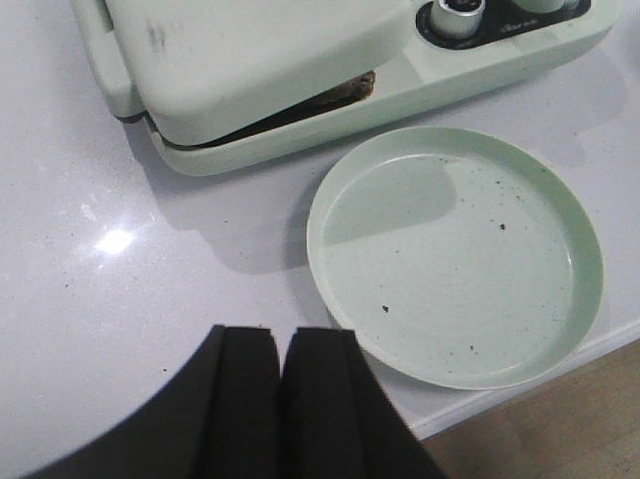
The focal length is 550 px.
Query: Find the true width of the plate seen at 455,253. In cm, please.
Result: about 18.3 cm
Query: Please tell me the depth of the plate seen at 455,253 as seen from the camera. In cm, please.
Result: about 36.0 cm
